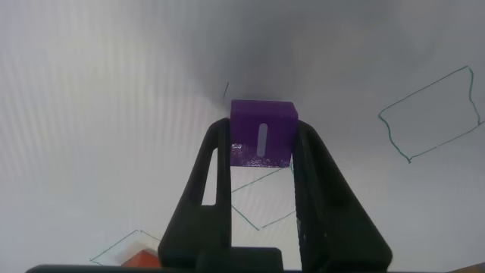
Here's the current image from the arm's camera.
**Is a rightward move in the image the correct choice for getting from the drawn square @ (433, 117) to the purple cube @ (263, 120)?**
no

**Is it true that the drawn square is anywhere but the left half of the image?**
yes

